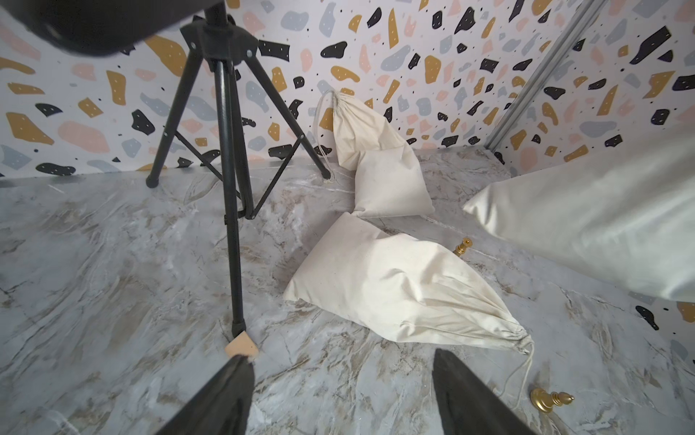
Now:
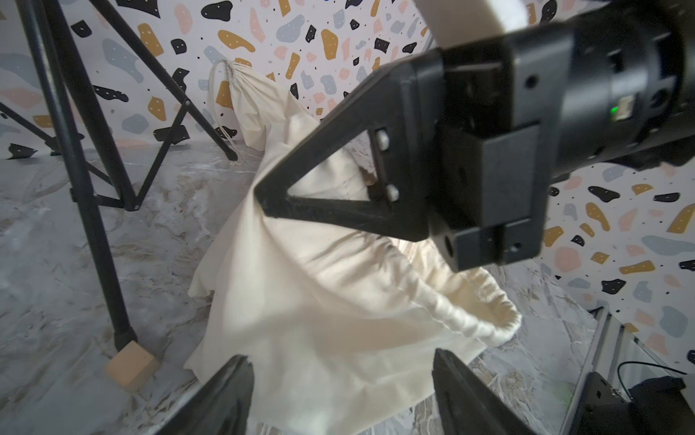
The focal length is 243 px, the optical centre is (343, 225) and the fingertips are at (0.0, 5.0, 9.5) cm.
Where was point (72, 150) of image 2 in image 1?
[229, 177]
